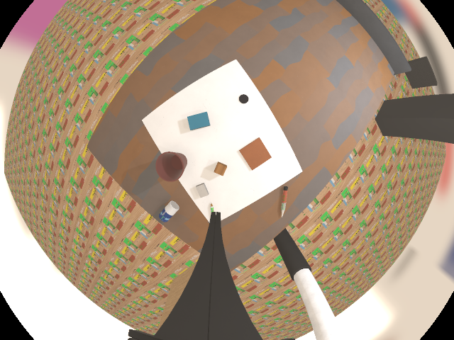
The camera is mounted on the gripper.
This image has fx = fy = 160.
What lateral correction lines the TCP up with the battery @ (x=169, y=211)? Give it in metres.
Approximately 0.150 m left.
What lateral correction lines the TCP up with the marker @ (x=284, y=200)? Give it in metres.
Approximately 0.176 m right.
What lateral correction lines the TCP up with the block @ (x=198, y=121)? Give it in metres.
Approximately 0.059 m left.
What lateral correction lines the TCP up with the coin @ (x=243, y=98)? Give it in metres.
Approximately 0.054 m right.
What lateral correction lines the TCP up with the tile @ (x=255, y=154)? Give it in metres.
Approximately 0.086 m right.
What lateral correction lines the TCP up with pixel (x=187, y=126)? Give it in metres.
Approximately 0.093 m left.
